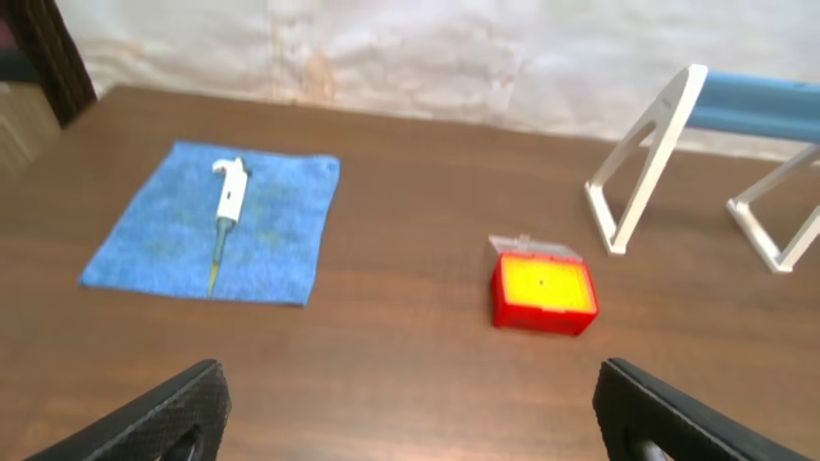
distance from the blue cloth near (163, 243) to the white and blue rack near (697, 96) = 74.5cm.
